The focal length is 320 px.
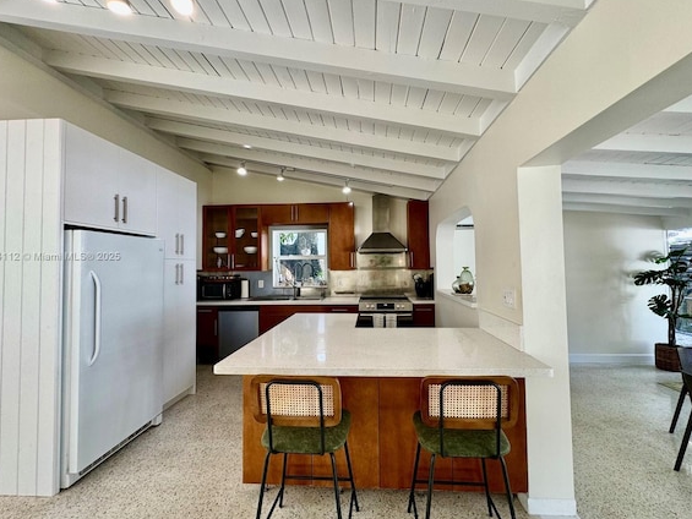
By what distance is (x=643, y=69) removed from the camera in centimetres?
97

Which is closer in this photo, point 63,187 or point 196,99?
point 63,187

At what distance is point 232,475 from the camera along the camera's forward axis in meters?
2.18

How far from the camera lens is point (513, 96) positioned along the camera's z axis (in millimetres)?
1776

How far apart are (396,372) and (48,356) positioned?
2121mm

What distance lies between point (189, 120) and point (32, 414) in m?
2.94

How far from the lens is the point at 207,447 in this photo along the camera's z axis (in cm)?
253

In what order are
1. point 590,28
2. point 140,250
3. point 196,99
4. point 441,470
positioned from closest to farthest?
1. point 590,28
2. point 441,470
3. point 140,250
4. point 196,99

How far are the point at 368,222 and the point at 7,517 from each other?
14.8 feet

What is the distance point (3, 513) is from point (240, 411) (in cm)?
159

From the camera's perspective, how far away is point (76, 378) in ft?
6.80

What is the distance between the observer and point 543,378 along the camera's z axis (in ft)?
5.92

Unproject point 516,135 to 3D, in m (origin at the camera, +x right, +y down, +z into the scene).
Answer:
(1.00, -0.73, 1.82)

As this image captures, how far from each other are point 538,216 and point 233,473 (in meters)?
2.57

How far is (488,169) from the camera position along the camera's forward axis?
2.26m

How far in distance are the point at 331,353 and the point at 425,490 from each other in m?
1.04

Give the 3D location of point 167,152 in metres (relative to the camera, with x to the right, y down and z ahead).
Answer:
(-2.38, -1.43, 4.30)

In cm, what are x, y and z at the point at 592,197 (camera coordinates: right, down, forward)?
(293, -73, 366)

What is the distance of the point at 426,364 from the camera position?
160 centimetres

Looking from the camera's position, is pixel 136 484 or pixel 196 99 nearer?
pixel 136 484

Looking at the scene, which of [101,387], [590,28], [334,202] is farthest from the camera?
[334,202]

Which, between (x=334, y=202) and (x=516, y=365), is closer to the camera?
(x=516, y=365)

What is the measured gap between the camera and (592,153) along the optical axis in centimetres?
232
